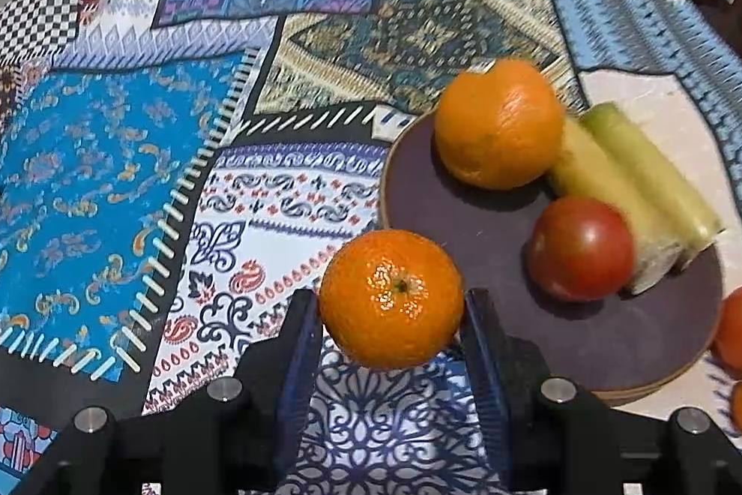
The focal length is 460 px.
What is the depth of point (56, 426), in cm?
13.4
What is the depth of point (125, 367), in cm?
16.1
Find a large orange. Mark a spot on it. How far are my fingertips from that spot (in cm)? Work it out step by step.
Where the fingertips would meet: at (394, 305), depth ≈ 13.1 cm
Large orange: at (390, 295), depth ≈ 10.4 cm
Ahead = object depth - fingertip depth = 10.4 - 13.1 = -2.7 cm
Right of the fingertips ≈ -0.1 cm
Down from the fingertips ≈ -0.9 cm
Total distance = √(ahead² + right² + down²) = √((-2.7)² + (-0.1)² + (-0.9)²) = 2.8 cm
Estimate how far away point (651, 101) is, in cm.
31.0
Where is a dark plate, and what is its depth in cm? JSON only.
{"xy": [619, 346], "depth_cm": 18.3}
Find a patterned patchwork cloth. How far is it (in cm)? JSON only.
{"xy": [157, 146], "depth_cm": 26.2}
